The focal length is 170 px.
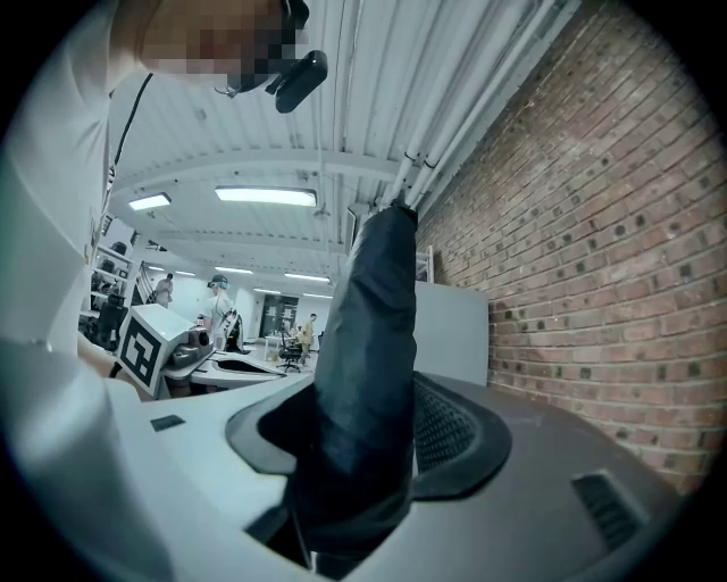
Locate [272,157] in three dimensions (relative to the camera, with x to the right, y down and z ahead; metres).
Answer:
(-0.908, -1.246, 1.266)

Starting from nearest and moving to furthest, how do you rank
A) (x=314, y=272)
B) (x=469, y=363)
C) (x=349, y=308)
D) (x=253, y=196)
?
(x=349, y=308) < (x=469, y=363) < (x=253, y=196) < (x=314, y=272)

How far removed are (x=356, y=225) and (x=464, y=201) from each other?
4.443 feet

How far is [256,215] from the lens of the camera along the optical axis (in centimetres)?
238.8

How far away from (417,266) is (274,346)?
432.8 cm

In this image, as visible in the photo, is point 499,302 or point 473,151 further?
point 473,151

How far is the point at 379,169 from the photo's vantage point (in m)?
1.416

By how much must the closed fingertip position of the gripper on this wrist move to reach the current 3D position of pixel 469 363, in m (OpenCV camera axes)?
(0.455, 0.276, 0.542)

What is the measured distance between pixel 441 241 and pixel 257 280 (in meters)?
4.180

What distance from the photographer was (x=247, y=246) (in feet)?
9.758

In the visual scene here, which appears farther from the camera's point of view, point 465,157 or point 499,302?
point 465,157

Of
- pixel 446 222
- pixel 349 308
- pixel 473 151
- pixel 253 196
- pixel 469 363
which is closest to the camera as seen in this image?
pixel 349 308

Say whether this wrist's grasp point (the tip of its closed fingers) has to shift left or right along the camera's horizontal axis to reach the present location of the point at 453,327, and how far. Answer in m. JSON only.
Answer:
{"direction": "right", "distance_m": 0.373}

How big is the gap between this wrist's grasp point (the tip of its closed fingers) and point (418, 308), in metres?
0.590

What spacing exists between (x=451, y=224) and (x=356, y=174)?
998mm

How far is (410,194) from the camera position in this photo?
56.45 inches

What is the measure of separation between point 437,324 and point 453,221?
933 mm

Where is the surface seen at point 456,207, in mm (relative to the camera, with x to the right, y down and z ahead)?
(682, -622, 1158)

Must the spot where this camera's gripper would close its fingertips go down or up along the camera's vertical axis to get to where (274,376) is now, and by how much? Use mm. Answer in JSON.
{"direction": "down", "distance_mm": 43}

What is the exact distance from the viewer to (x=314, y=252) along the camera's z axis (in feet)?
10.903

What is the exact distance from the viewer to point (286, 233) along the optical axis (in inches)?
115.06

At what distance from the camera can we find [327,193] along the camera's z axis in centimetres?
198.1

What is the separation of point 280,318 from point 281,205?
2896 mm

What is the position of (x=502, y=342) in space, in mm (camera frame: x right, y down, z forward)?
(644, 260, 669)

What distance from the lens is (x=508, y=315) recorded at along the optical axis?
2.181 ft

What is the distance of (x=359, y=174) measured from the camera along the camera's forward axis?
4.779ft

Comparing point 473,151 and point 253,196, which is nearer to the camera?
point 473,151
